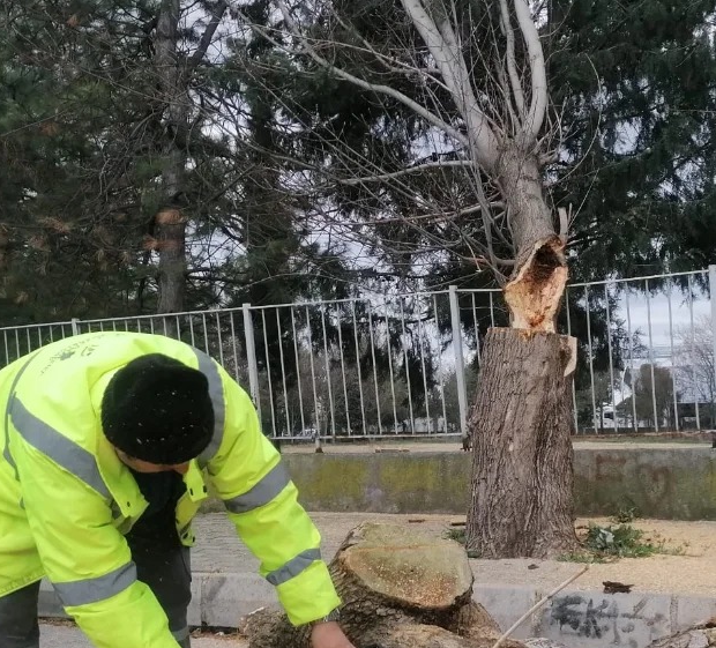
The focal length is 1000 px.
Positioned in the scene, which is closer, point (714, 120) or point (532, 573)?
point (532, 573)

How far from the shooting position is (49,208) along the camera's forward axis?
41.9 feet

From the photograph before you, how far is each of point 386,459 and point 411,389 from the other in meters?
0.79

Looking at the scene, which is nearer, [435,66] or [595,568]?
[595,568]

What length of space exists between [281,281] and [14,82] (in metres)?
4.19

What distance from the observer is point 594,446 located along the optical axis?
8013 millimetres

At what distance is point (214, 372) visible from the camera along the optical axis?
2635mm

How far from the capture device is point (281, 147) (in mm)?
12015

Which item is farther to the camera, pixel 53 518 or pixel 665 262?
pixel 665 262

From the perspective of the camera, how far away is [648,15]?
10742 millimetres

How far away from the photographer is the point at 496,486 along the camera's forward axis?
6.06 m

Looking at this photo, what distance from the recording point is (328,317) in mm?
9465

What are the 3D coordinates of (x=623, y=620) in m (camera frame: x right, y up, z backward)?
(1.26, -1.41, -4.64)

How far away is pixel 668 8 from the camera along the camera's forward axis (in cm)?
1082

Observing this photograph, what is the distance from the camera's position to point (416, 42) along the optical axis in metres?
10.5

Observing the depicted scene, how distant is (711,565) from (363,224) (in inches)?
259

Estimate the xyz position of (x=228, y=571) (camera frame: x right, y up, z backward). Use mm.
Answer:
(-798, -1523, -6135)

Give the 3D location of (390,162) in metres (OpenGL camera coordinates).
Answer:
(0.38, 1.80, -11.36)

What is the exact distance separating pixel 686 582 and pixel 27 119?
1035 centimetres

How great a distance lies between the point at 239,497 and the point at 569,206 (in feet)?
29.3

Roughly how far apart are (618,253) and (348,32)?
12.2ft

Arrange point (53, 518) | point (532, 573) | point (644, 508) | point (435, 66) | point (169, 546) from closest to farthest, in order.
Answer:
point (53, 518)
point (169, 546)
point (532, 573)
point (644, 508)
point (435, 66)

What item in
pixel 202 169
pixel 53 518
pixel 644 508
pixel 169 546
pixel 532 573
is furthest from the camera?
pixel 202 169
